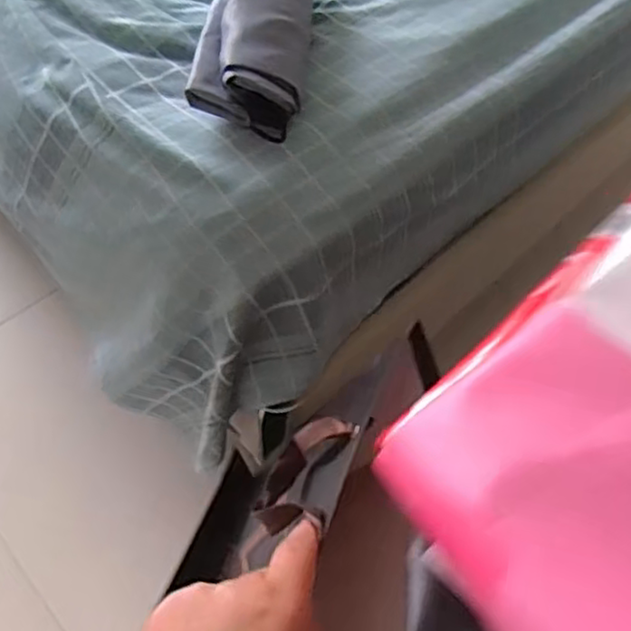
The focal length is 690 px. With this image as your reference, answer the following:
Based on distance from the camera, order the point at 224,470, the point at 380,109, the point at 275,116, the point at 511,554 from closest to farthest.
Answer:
1. the point at 511,554
2. the point at 275,116
3. the point at 380,109
4. the point at 224,470

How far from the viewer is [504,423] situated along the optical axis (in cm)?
31.6

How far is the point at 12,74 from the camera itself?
63.7 centimetres

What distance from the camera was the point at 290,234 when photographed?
1.888ft

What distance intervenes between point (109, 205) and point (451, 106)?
0.34 metres

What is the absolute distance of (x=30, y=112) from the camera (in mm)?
633

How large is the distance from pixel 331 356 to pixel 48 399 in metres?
0.51

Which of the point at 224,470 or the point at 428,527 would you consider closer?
the point at 428,527

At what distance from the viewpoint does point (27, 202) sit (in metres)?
0.70

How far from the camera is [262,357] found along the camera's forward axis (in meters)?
0.65

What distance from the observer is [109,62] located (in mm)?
640

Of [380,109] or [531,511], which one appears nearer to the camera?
[531,511]

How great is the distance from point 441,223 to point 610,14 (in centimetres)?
33.8

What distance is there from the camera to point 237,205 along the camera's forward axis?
1.839ft

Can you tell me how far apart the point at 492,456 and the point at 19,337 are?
0.85 meters

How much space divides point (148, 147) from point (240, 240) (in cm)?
11.3

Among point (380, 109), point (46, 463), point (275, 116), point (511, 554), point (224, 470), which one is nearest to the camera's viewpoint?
point (511, 554)

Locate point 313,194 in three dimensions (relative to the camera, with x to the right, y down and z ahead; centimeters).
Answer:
(-0.2, -10.4, 58.3)

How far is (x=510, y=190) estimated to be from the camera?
0.79 meters

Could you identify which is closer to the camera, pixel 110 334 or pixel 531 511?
pixel 531 511

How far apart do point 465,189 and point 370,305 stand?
15.3cm

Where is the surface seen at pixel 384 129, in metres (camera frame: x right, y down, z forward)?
(0.063, -0.169, 0.621)

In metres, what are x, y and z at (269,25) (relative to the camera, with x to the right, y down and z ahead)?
(-0.040, -0.254, 0.586)
